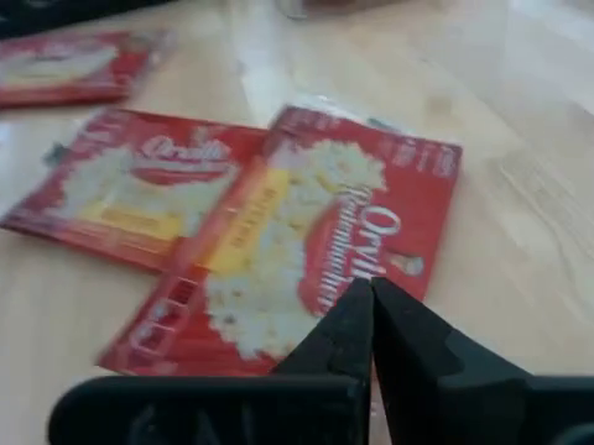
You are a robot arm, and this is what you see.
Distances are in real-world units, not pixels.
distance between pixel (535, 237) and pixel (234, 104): 21.2 cm.
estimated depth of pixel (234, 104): 28.8 cm.
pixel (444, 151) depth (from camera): 19.5 cm.
